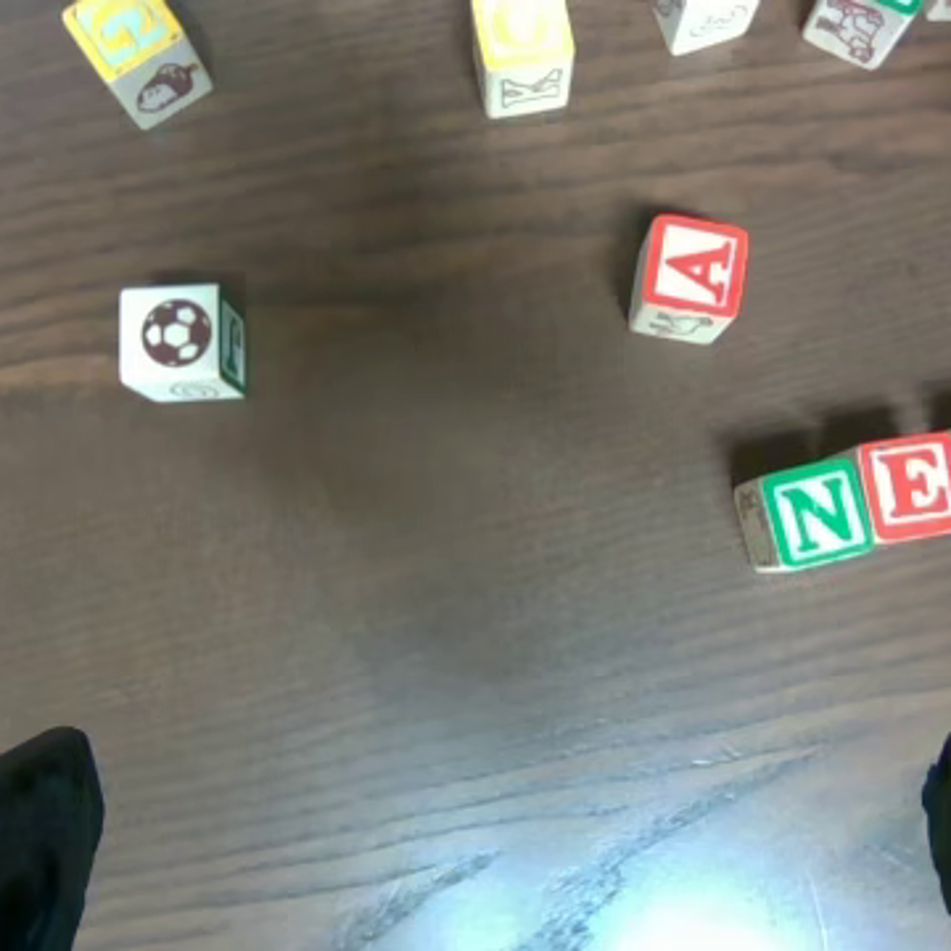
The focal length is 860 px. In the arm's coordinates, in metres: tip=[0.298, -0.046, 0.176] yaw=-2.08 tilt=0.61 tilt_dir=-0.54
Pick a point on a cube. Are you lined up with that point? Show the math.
Cube: pixel (149, 56)
Going straight down, the gripper lands at: (489, 671)
Gap right in the picture: about -0.109 m
Gap up in the picture: about 0.191 m
Picture right, in the arm's axes = (cos(yaw), sin(yaw)) = (cos(-2.08), sin(-2.08)) = (-0.487, -0.873)
Picture up, in the arm's axes = (-sin(yaw), cos(yaw)) = (0.873, -0.487)
Move = gap right * picture right + gap up * picture up = -0.109 * (-0.487, -0.873) + 0.191 * (0.873, -0.487) = (0.220, 0.002) m
New position = tip + move = (0.298, -0.046) + (0.220, 0.002) = (0.518, -0.044) m
Length of the move = sqrt(0.220^2 + 0.002^2) = 0.220 m
Lined up (within 0.02 m)? 0.220 >= 0.02, so no
